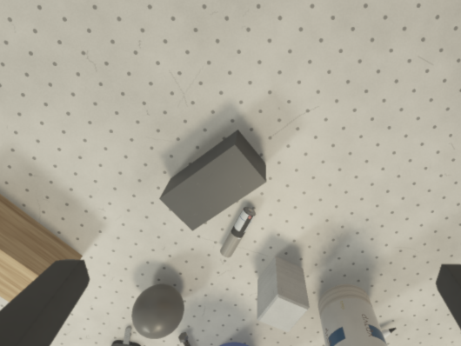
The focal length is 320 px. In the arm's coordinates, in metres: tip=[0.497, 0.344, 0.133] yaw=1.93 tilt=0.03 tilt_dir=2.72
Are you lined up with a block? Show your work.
Block: at (215, 181)
Going straight down, the gripper lands at: (262, 124)
Error right in the picture ≈ -0.030 m
Error up in the picture ≈ -0.028 m
Picture right, in the arm's axes = (cos(yaw), sin(yaw)) = (cos(1.93), sin(1.93)) = (-0.352, 0.936)
Picture up, in the arm's axes = (-sin(yaw), cos(yaw)) = (-0.936, -0.352)
Move = error right · picture right + error up · picture up = -0.030 · (-0.352, 0.936) + (-0.028) · (-0.936, -0.352) = (0.037, -0.018) m
Target = tip + move = (0.497, 0.344) + (0.037, -0.018) = (0.534, 0.326) m
Distance to move = √(0.037² + (-0.018)²) = 0.041 m
Lined up (within 0.02 m)? 0.041 ≥ 0.02, so no
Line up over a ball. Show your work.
Ball: at (157, 311)
Going straight down, the gripper lands at: (262, 124)
Error right in the picture ≈ -0.078 m
Error up in the picture ≈ -0.136 m
Picture right, in the arm's axes = (cos(yaw), sin(yaw)) = (cos(1.93), sin(1.93)) = (-0.352, 0.936)
Picture up, in the arm's axes = (-sin(yaw), cos(yaw)) = (-0.936, -0.352)
Move = error right · picture right + error up · picture up = -0.078 · (-0.352, 0.936) + (-0.136) · (-0.936, -0.352) = (0.155, -0.025) m
Target = tip + move = (0.497, 0.344) + (0.155, -0.025) = (0.652, 0.319) m
Distance to move = √(0.155² + (-0.025)²) = 0.157 m
Lined up before the move (within 0.02 m)? 0.157 ≥ 0.02, so no
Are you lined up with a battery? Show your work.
Battery: at (237, 231)
Going straight down, the gripper lands at: (262, 124)
Error right in the picture ≈ -0.018 m
Error up in the picture ≈ -0.081 m
Picture right, in the arm's axes = (cos(yaw), sin(yaw)) = (cos(1.93), sin(1.93)) = (-0.352, 0.936)
Picture up, in the arm's axes = (-sin(yaw), cos(yaw)) = (-0.936, -0.352)
Move = error right · picture right + error up · picture up = -0.018 · (-0.352, 0.936) + (-0.081) · (-0.936, -0.352) = (0.082, 0.012) m
Target = tip + move = (0.497, 0.344) + (0.082, 0.012) = (0.579, 0.356) m
Distance to move = √(0.082² + 0.012²) = 0.083 m
Lined up (within 0.02 m)? 0.083 ≥ 0.02, so no
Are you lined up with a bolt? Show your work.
Bolt: at (187, 345)
Going straight down, the gripper lands at: (262, 124)
Error right in the picture ≈ -0.068 m
Error up in the picture ≈ -0.213 m
Picture right, in the arm's axes = (cos(yaw), sin(yaw)) = (cos(1.93), sin(1.93)) = (-0.352, 0.936)
Picture up, in the arm's axes = (-sin(yaw), cos(yaw)) = (-0.936, -0.352)
Move = error right · picture right + error up · picture up = -0.068 · (-0.352, 0.936) + (-0.213) · (-0.936, -0.352) = (0.223, 0.011) m
Target = tip + move = (0.497, 0.344) + (0.223, 0.011) = (0.720, 0.355) m
Distance to move = √(0.223² + 0.011²) = 0.223 m
Lined up (within 0.02 m)? 0.223 ≥ 0.02, so no
